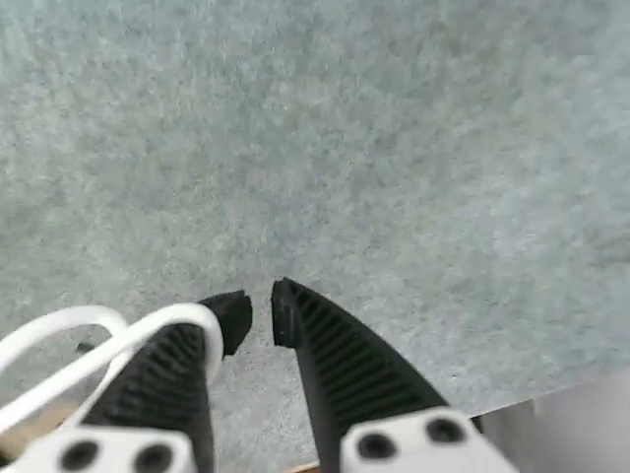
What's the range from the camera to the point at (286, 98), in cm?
20.6
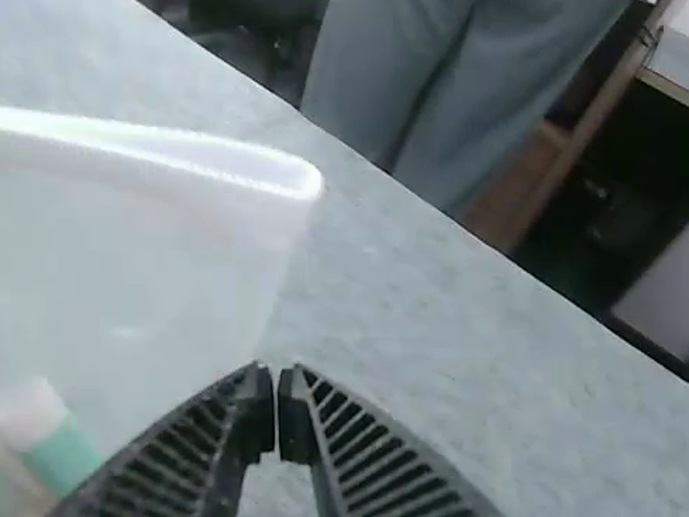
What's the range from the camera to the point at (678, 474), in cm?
45.2
